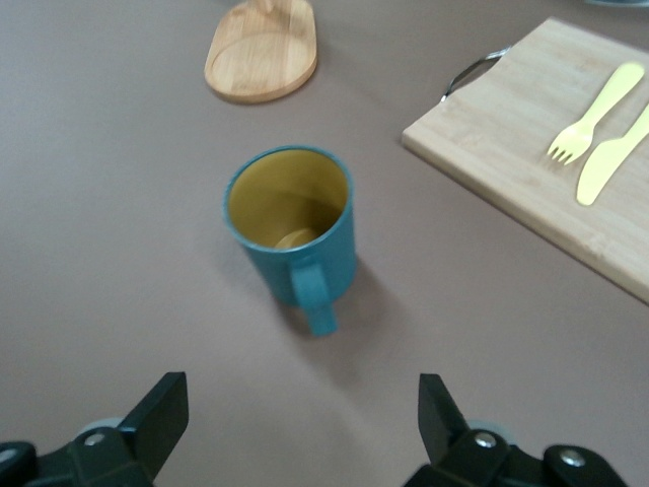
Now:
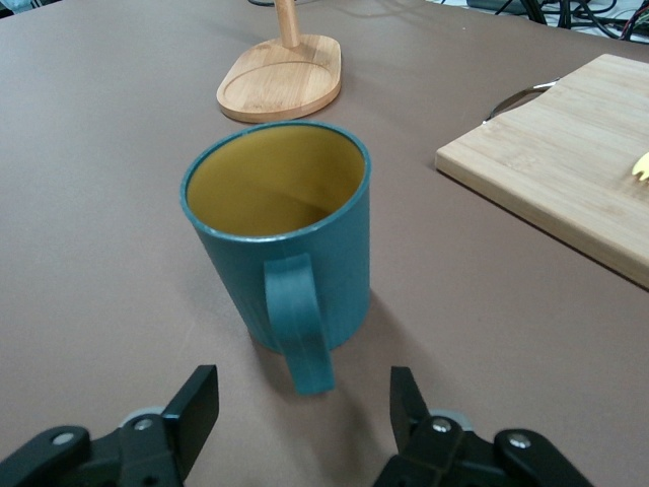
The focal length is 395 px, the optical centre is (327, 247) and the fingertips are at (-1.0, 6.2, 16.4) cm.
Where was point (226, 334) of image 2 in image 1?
[255, 296]
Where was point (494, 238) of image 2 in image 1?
[447, 207]
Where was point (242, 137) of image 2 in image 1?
[257, 161]
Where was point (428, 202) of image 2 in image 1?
[397, 177]
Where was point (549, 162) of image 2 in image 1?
[490, 140]
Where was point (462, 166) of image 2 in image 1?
[423, 146]
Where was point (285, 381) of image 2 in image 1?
[304, 327]
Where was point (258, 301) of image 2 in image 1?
[283, 283]
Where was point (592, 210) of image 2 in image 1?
[518, 183]
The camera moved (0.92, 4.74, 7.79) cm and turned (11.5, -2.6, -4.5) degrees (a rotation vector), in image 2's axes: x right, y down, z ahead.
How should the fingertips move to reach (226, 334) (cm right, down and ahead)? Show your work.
Same point in image 1: (255, 296)
Lens distortion: small
With the camera's turn undone = (255, 296) rotated by (-11.5, 2.6, 4.5) degrees = (264, 373)
Parallax in y = 373 − 334 = 39 px
Pixels from centre = 373 − 247 = 126 px
Depth = (focal length × move down − pixels from centre × move ahead) / parallax = (395 × 4.74 − 126 × 7.79) / 39 = (1872.3 − 981.54) / 39 = 890.76 / 39 = 22.8 cm
Right of the camera = (x − centre x) × depth / focal length = (226 − 327) × 22.8 / 395 = -5.8 cm
Down from the camera = (y − centre y) × depth / focal length = (334 − 247) × 22.8 / 395 = 5.0 cm
Offset = (right, down, depth) − fingertips = (-5.8, 5.0, 22.8) − (-1.0, 6.2, 16.4) = (-4.8, -1.2, 6.4) cm
Is that point where the fingertips would close? no
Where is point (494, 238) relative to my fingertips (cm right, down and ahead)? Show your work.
Same point in image 1: (447, 207)
Lens distortion: small
With the camera's turn undone = (447, 207) rotated by (-11.5, 2.6, 4.5) degrees = (467, 297)
Parallax in y = 297 − 238 = 59 px
Pixels from centre = 297 − 247 = 50 px
Depth = (focal length × move down − pixels from centre × move ahead) / parallax = (395 × 4.74 − 50 × 7.79) / 59 = (1872.3 − 389.5) / 59 = 1482.8 / 59 = 25.1 cm
Right of the camera = (x − centre x) × depth / focal length = (494 − 327) × 25.1 / 395 = 10.6 cm
Down from the camera = (y − centre y) × depth / focal length = (238 − 247) × 25.1 / 395 = -0.6 cm
Offset = (right, down, depth) − fingertips = (10.6, -0.6, 25.1) − (-1.0, 6.2, 16.4) = (11.6, -6.8, 8.7) cm
Is that point where the fingertips would close? no
